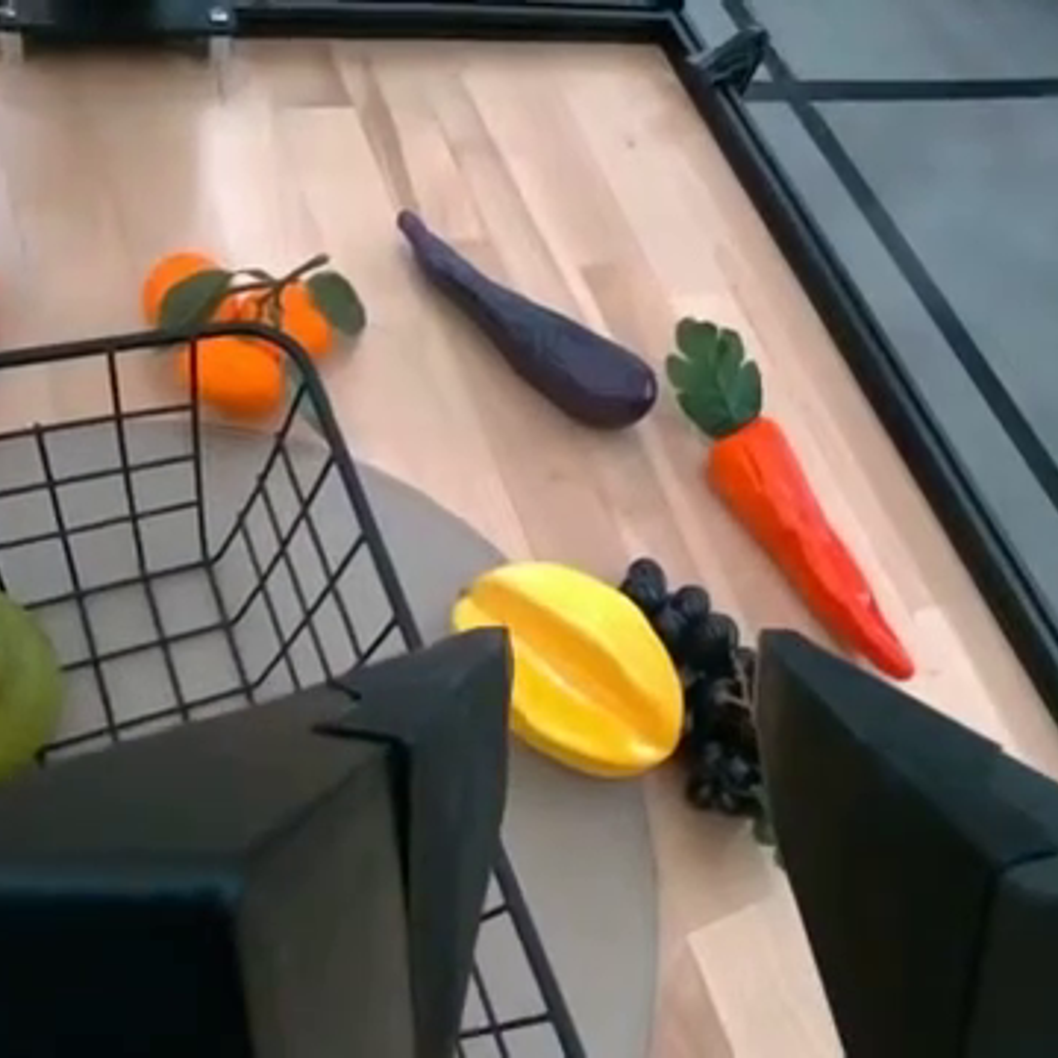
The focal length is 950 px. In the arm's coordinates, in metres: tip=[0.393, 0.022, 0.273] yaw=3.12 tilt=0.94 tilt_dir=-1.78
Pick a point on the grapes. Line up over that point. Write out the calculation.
Grapes: at (697, 692)
Going straight down, the gripper lands at: (351, 973)
Gap right in the image ≈ 0.131 m
Gap up in the image ≈ 0.109 m
Image right, in the arm's axes = (cos(yaw), sin(yaw)) = (cos(3.12), sin(3.12)) = (-1.000, 0.022)
Image up, in the arm's axes = (-sin(yaw), cos(yaw)) = (-0.022, -1.000)
Move = gap right × image right + gap up × image up = 0.131 × (-1.000, 0.022) + 0.109 × (-0.022, -1.000) = (-0.133, -0.106) m
Target = tip + move = (0.393, 0.022) + (-0.133, -0.106) = (0.260, -0.084) m
Distance to move = √((-0.133)² + (-0.106)²) = 0.170 m
Already lined up (within 0.02 m)? 0.170 ≥ 0.02, so no
